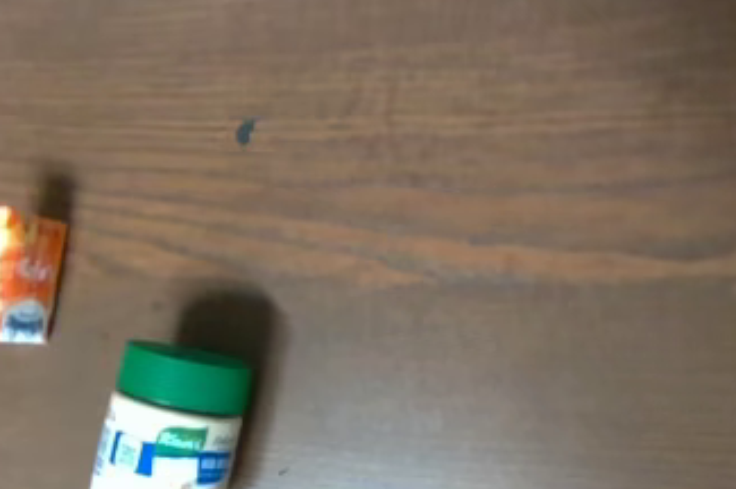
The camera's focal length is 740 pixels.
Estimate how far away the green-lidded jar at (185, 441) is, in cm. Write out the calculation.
Actual size: about 6.3 cm
Edge pixels: (104, 421), (232, 453)
Apparent size = sqrt((232 - 104)^2 + (453 - 421)^2) = 132 px
Depth = focal length * actual size / apparent size = 740 * 6.3 / 132 = 35.3 cm
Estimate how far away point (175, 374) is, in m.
0.35
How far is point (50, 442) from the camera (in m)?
0.44
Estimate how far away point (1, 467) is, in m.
0.45
